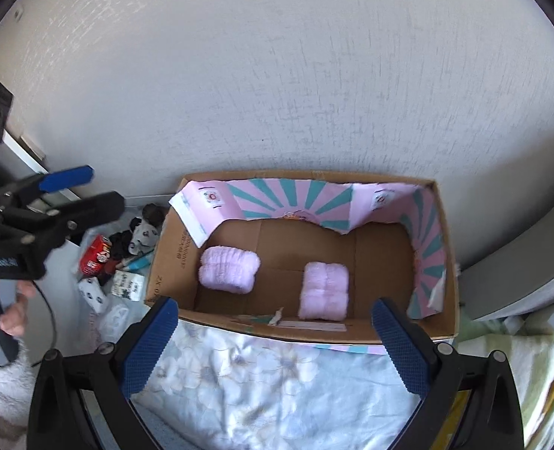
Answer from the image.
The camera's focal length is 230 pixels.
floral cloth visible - true
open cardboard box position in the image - [448, 263]
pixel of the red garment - red garment not found
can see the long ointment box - false
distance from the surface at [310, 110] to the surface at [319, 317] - 21cm
